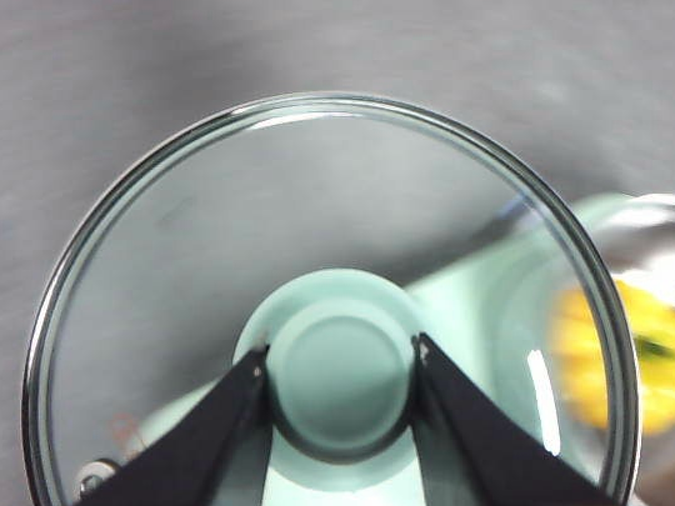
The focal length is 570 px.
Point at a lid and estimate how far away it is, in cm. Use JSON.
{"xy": [434, 231], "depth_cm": 39.9}
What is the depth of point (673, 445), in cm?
34.1
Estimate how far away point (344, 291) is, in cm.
11.8
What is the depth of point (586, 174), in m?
0.437
